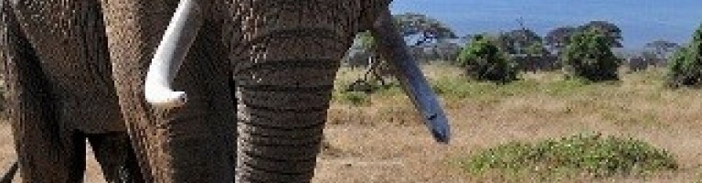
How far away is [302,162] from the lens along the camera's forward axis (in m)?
3.08

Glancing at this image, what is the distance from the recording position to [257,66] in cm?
297

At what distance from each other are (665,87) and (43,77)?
2619 cm

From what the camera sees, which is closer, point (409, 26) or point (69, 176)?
point (69, 176)

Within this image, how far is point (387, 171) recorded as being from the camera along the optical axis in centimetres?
1400

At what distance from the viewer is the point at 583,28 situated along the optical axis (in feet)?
181

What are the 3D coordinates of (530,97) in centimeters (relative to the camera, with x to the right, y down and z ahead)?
(317, 11, 2678)

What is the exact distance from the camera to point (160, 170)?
153 inches

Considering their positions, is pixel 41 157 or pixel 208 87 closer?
pixel 208 87

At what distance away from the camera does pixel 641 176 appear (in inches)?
521

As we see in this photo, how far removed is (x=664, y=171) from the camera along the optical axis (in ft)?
45.2

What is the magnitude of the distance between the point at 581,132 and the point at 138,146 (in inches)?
609

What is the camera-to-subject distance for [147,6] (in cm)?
376

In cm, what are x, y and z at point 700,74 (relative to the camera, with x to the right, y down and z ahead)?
(718, -34, 3076)

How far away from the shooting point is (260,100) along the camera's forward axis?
2999 mm

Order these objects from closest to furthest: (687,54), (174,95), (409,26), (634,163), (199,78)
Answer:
(174,95) < (199,78) < (634,163) < (687,54) < (409,26)

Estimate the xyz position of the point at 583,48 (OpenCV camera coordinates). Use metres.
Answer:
(5.64, -1.05, 36.61)

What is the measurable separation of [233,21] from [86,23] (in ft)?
5.21

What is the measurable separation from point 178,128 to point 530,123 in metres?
17.8

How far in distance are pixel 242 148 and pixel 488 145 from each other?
45.6 feet

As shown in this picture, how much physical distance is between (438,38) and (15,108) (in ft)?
172

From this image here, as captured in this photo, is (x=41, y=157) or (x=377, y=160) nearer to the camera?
(x=41, y=157)

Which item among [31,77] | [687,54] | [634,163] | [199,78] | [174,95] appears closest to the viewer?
[174,95]
